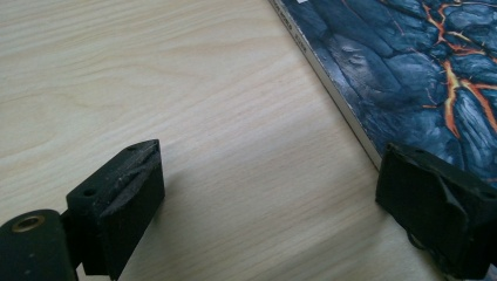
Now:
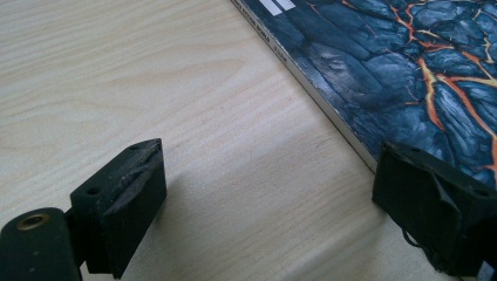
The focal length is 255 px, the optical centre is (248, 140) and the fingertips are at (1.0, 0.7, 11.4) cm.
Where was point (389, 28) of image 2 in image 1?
[418, 27]
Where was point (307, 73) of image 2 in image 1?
[325, 65]
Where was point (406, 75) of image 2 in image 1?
[428, 77]
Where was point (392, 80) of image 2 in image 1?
[412, 80]
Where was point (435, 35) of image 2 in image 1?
[467, 39]
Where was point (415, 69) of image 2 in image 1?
[439, 72]
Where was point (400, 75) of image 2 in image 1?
[421, 76]
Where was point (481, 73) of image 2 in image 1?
out of view
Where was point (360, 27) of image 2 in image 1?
[387, 23]
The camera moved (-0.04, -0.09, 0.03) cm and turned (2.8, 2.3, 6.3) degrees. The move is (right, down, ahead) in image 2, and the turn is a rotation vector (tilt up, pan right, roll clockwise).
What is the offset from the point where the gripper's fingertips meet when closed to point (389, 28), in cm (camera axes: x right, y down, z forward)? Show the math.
Same point in image 1: (418, 27)
Lens distortion: small
With the camera's turn undone = (418, 27) rotated by (-2.8, -2.3, -6.3) degrees = (388, 28)
Parallax in x = 388 − 389 = -1 px, too small to triangulate
Estimated depth ≈ 13.5 cm
Right of the camera = (x − centre x) × depth ÷ focal length = (389 − 248) × 13.5 ÷ 255 = 7.5 cm
Down from the camera = (y − centre y) × depth ÷ focal length = (28 − 140) × 13.5 ÷ 255 = -5.9 cm
Offset = (right, down, depth) − fingertips = (7.5, -5.9, 13.5) − (1.0, 0.7, 11.4) = (6.5, -6.6, 2.1) cm
Would closing now pinch that exact spot? no
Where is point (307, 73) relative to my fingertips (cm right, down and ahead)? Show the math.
Same point in image 1: (325, 65)
Lens distortion: small
With the camera's turn undone = (325, 65) rotated by (-2.8, -2.3, -6.3) degrees = (305, 72)
Parallax in x = 305 − 307 = -2 px, too small to triangulate
Estimated depth ≈ 12.3 cm
Right of the camera = (x − centre x) × depth ÷ focal length = (307 − 248) × 12.3 ÷ 255 = 2.8 cm
Down from the camera = (y − centre y) × depth ÷ focal length = (73 − 140) × 12.3 ÷ 255 = -3.2 cm
Offset = (right, down, depth) − fingertips = (2.8, -3.2, 12.3) − (1.0, 0.7, 11.4) = (1.8, -3.9, 0.9) cm
Would closing now pinch that exact spot? no
